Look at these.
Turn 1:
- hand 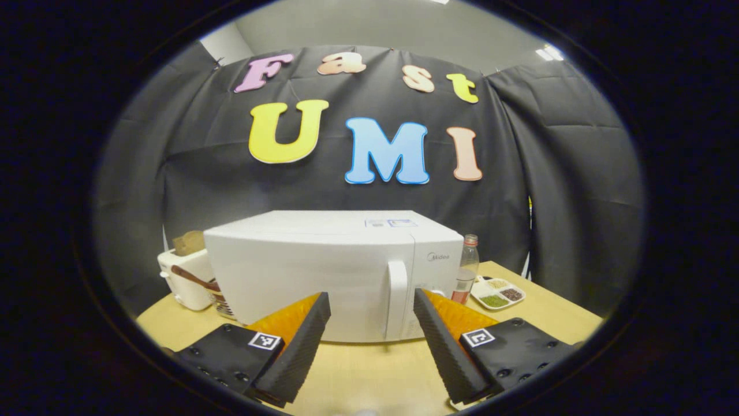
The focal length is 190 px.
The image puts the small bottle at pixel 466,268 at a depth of 34.5 cm.
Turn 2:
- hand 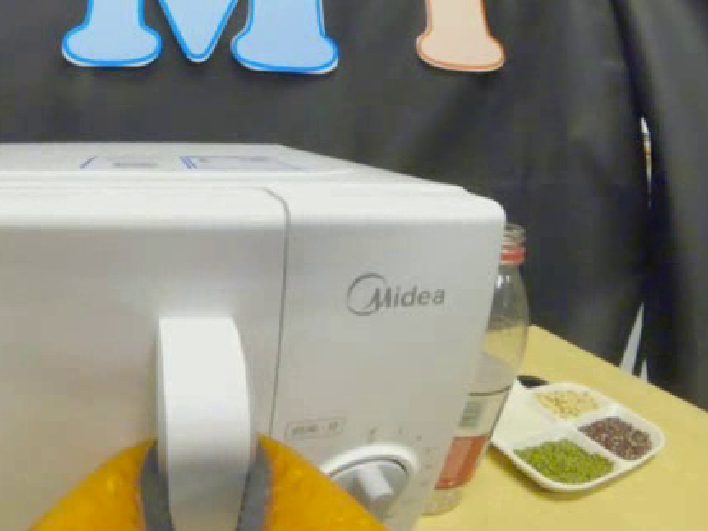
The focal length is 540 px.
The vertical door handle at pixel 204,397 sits 12.1 cm from the camera.
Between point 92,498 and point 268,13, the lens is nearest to point 92,498.
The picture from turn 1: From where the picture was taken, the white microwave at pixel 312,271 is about 24.0 cm away.
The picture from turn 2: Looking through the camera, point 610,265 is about 92.9 cm away.
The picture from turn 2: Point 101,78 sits 50.2 cm from the camera.
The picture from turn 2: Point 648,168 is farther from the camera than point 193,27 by 37.9 cm.
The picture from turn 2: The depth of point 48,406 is 12.9 cm.
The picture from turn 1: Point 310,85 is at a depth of 65.7 cm.
